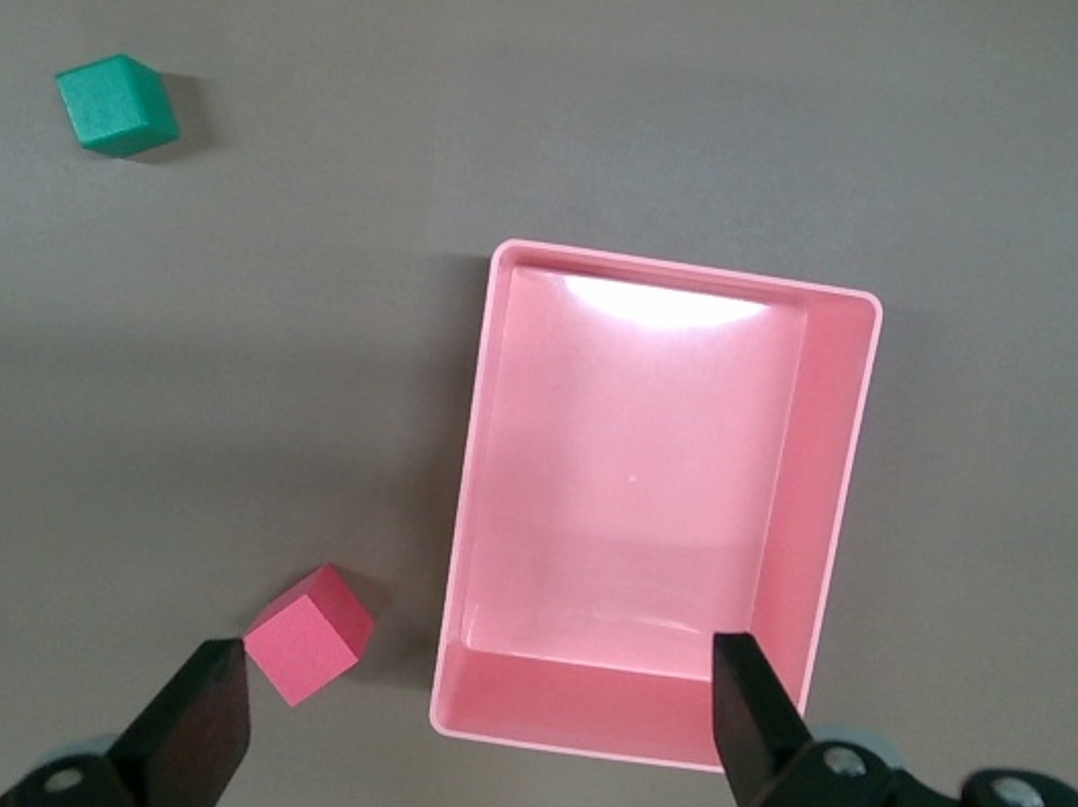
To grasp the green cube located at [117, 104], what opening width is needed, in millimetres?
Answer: 64 mm
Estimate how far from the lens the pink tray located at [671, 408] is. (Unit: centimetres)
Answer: 58.2 cm
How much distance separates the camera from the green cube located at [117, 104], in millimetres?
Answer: 511 mm
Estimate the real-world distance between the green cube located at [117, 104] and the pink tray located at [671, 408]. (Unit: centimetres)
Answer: 43.1 cm
